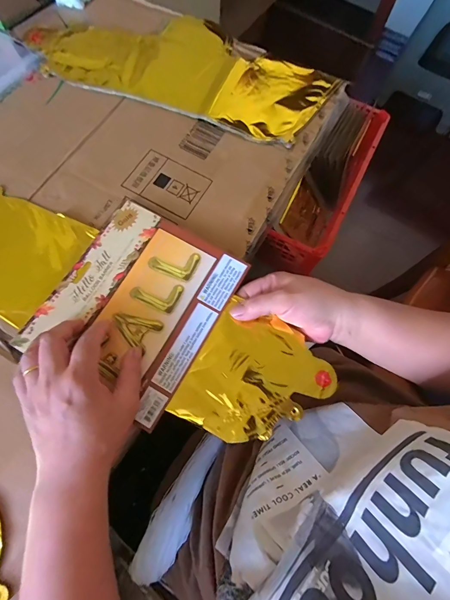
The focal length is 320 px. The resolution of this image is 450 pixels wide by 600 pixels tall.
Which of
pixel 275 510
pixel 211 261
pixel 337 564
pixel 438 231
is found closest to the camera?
pixel 337 564

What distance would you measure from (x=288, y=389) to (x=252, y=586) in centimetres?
15.0

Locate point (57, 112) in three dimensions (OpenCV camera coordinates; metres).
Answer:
(-0.219, -0.245, 0.423)

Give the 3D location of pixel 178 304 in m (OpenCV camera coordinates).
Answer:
(-0.048, 0.005, 0.333)

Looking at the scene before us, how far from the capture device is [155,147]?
0.406 m

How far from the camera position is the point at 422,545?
177mm

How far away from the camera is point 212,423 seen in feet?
1.005

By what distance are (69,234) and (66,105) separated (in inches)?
7.94

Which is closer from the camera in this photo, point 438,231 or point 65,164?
point 65,164

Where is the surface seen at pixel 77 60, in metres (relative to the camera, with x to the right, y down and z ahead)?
(-0.206, -0.335, 0.453)

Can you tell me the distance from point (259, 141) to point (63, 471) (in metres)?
0.408

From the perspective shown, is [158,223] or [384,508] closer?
[384,508]

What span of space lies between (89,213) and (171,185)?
0.329 feet

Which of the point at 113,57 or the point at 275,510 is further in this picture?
the point at 113,57

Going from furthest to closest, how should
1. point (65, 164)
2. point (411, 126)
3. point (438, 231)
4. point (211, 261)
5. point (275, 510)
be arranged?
point (438, 231)
point (411, 126)
point (65, 164)
point (211, 261)
point (275, 510)

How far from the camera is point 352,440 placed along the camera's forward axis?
1.020 feet

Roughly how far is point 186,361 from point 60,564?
0.172m

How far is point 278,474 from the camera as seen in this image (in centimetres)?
30.9

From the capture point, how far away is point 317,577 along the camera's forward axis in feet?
0.610

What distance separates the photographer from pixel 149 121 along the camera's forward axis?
1.374ft

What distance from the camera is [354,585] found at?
0.179 meters

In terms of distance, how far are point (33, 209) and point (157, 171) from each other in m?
0.148

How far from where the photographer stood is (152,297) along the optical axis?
33.7 cm
